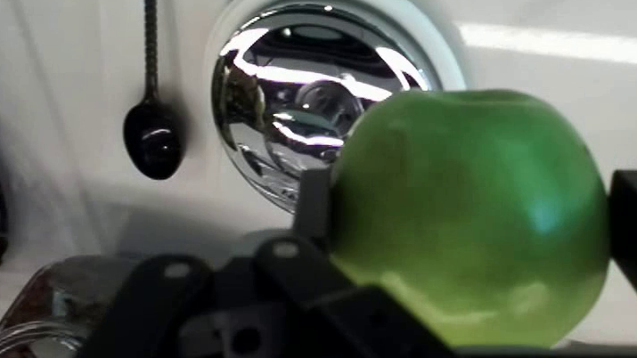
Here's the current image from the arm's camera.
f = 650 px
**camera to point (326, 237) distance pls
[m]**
0.132

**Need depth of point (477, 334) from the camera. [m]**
0.136

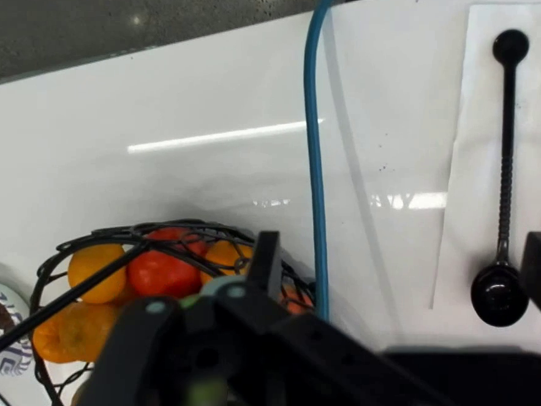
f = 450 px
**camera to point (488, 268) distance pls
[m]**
0.314

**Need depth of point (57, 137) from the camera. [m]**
0.497

